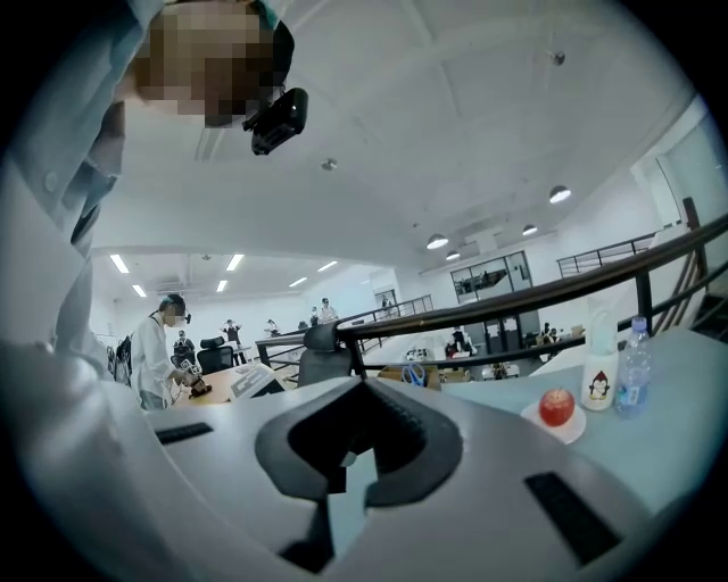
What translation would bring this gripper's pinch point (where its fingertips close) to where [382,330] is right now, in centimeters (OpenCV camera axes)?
(8.4, 13.5, 70.1)

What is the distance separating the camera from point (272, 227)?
7.384 feet

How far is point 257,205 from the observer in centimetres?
208.0

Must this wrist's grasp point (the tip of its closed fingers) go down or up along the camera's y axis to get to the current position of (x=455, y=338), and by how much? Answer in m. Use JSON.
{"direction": "down", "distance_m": 2.081}

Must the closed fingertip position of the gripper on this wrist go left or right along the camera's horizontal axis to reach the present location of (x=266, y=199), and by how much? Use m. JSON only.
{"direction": "left", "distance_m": 1.503}

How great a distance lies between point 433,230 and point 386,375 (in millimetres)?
5816

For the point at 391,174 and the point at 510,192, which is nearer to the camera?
the point at 391,174

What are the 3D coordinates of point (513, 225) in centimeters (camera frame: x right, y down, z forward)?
(531.0, -238.2, 484.1)

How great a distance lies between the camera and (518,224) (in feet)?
15.54

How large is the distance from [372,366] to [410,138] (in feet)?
10.91

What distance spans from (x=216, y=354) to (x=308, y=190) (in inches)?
121.36

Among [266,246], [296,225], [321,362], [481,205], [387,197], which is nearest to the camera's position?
[321,362]

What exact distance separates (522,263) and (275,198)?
7.96m

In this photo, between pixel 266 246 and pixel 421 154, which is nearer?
pixel 266 246

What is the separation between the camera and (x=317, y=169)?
2562mm

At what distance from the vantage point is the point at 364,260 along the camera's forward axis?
12.650ft

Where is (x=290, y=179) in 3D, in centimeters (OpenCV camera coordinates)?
(-134.4, -198.6, 255.5)

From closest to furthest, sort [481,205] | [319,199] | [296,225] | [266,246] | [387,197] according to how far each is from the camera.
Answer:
[266,246], [296,225], [319,199], [387,197], [481,205]

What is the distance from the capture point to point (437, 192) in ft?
12.02

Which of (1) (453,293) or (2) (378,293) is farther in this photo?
(1) (453,293)

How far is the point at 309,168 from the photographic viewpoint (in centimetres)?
248.9

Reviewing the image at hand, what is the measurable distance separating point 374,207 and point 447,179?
1827 millimetres

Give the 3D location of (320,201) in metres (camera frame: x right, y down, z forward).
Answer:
(-0.886, -1.706, 2.976)

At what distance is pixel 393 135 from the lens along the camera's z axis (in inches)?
85.58

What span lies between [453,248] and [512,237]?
2.35 metres

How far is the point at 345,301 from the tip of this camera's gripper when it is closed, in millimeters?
5722

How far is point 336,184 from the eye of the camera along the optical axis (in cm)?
300.1
